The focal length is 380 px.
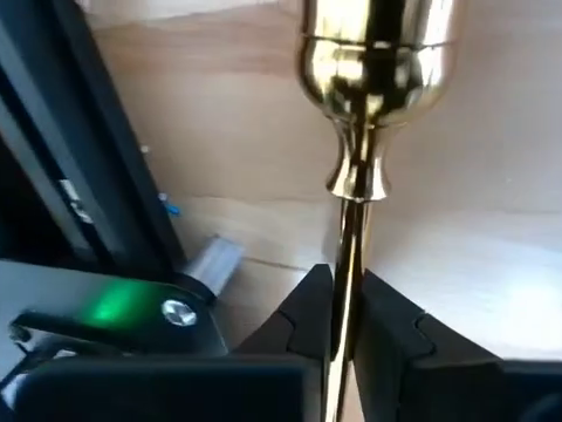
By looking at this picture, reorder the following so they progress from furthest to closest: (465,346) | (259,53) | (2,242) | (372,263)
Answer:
(2,242), (372,263), (259,53), (465,346)

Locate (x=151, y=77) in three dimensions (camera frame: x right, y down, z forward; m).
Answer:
(-0.032, -0.033, 0.095)

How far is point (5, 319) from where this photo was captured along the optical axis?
0.14 meters

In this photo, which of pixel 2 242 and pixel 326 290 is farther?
pixel 2 242

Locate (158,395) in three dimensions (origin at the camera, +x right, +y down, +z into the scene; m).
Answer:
(-0.011, 0.017, 0.035)

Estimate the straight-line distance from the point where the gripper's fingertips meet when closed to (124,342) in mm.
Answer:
72

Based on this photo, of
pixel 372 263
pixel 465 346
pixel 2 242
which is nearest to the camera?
pixel 465 346

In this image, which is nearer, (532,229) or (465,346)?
(465,346)

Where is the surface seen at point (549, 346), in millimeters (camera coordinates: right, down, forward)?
(76, 38, 102)

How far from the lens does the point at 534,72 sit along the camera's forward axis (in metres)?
0.07

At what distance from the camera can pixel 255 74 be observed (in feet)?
0.28

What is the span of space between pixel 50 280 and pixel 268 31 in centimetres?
10.0

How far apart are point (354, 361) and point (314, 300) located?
23 millimetres

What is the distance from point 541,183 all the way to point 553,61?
25 mm

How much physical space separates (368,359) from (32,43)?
9.7 cm

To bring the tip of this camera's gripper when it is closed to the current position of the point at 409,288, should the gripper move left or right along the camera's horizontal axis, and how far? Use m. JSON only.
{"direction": "right", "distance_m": 0.021}

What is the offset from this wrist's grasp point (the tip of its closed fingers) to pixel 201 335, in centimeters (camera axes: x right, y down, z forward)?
(-3.8, 1.6, 0.1)

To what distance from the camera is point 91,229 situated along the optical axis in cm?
11.3

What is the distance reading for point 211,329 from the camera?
0.11 metres

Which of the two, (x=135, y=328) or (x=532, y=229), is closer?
(x=532, y=229)

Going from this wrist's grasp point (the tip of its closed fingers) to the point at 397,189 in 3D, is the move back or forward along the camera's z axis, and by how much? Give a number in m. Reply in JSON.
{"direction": "back", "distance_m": 0.019}

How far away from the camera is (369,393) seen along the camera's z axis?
77 millimetres

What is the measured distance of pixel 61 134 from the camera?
9.2 centimetres

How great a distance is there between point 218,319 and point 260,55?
0.230 feet

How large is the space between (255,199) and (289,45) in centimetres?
4.3

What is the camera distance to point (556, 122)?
0.227 ft

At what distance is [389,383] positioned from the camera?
6.4 centimetres
